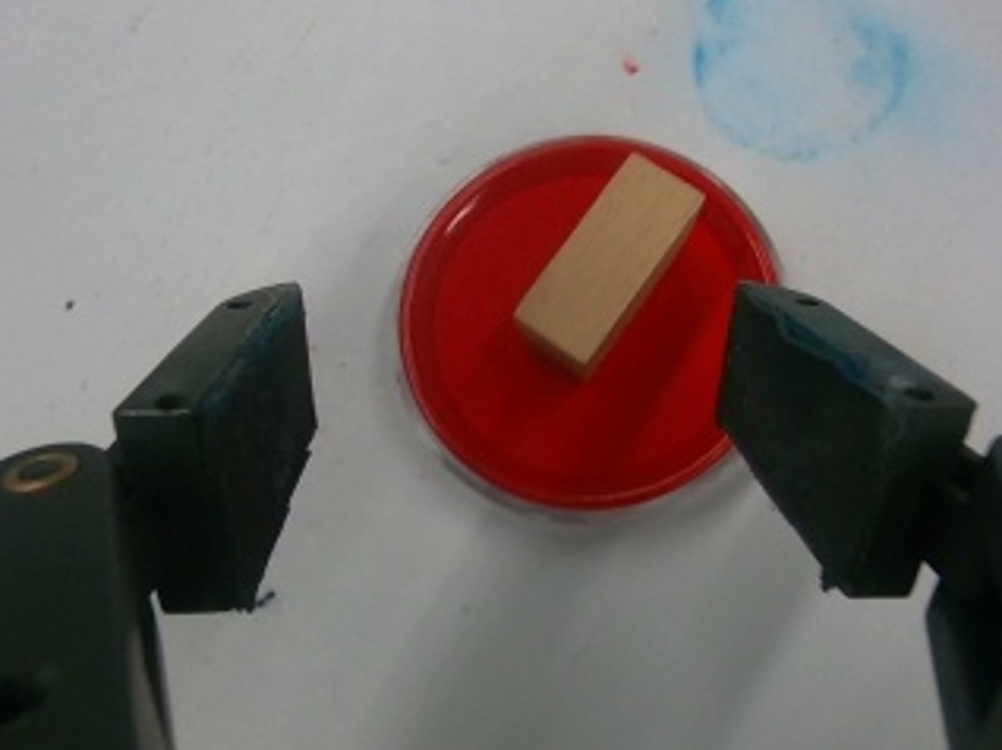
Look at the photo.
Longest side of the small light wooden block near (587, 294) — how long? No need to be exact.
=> ~4 centimetres
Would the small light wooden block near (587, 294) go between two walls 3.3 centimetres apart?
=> yes
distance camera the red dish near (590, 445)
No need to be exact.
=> ~13 centimetres
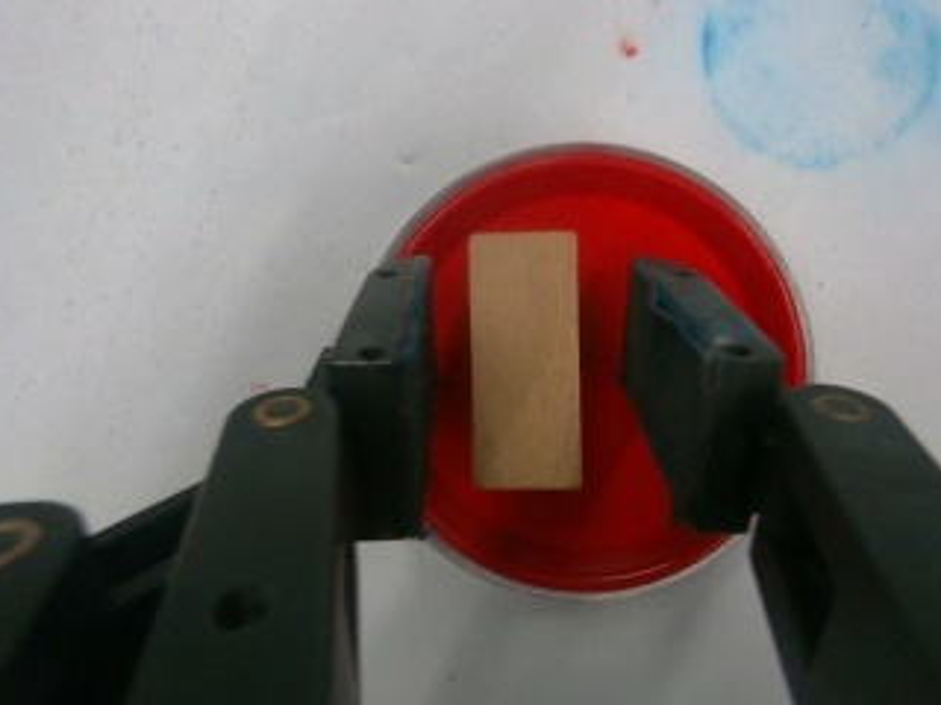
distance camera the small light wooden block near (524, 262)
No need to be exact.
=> ~8 centimetres
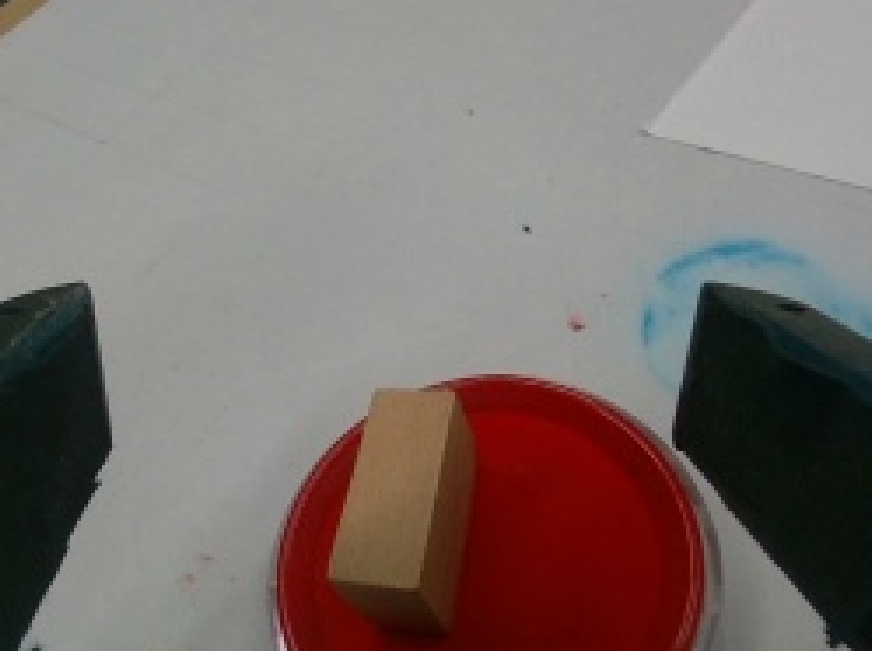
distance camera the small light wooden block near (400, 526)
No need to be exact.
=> ~12 centimetres
